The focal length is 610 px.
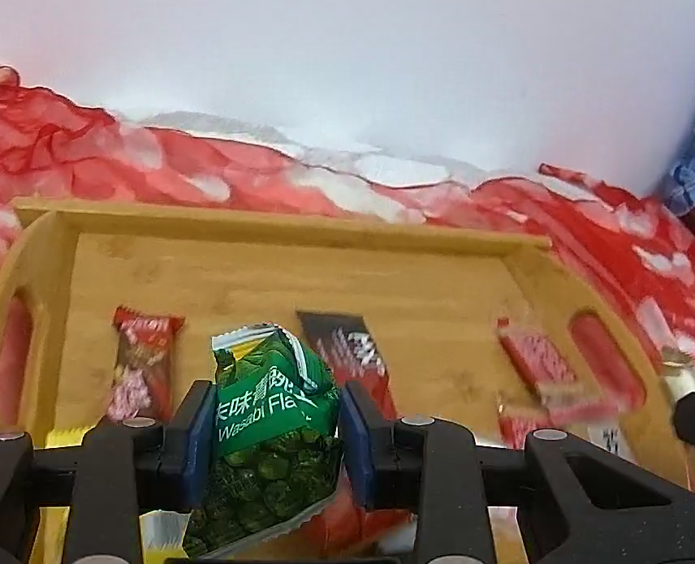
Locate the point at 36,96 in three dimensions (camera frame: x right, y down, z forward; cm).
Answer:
(-29.0, -17.3, 49.7)

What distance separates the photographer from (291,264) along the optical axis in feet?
1.246

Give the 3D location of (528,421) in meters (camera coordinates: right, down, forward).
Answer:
(0.101, 0.077, 0.320)

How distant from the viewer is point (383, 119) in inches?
25.01

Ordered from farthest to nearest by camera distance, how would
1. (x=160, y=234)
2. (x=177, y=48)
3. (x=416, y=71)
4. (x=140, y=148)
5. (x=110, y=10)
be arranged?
(x=416, y=71)
(x=177, y=48)
(x=110, y=10)
(x=140, y=148)
(x=160, y=234)

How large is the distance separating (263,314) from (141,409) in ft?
0.365

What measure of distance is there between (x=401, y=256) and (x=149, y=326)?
0.192 m

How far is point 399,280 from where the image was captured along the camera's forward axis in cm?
39.6

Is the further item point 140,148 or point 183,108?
point 183,108

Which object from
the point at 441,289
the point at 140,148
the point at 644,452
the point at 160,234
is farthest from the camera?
the point at 140,148

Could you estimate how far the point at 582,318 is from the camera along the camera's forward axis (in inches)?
15.61

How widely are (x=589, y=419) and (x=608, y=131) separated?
1.658 ft

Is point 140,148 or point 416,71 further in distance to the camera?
point 416,71

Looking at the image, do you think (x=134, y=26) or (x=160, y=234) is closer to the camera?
(x=160, y=234)

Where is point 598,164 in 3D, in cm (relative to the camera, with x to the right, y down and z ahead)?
(32.9, -14.7, 72.9)

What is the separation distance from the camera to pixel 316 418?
0.130 metres

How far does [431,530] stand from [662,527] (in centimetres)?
3.1

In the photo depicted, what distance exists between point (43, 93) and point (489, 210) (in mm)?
424

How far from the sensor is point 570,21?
59.3 cm

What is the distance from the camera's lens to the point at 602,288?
477mm

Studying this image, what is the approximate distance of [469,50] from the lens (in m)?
0.599

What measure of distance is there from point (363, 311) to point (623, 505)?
0.285m

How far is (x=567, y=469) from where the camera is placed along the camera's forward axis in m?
0.087
